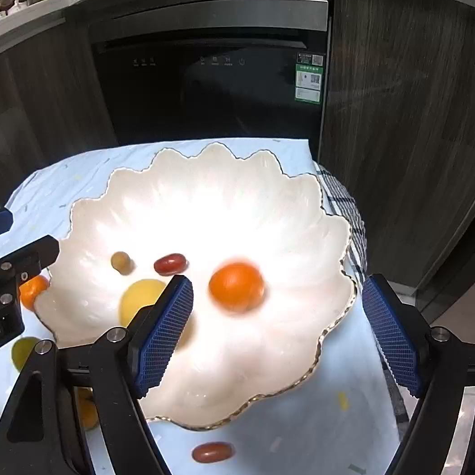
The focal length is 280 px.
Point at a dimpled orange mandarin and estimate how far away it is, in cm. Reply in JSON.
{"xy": [236, 286], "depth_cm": 21.4}
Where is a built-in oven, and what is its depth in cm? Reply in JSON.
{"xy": [236, 66], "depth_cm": 44.0}
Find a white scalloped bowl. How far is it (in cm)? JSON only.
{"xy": [214, 207], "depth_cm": 31.0}
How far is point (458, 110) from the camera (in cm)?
34.5
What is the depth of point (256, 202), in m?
0.297
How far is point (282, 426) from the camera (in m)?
0.163
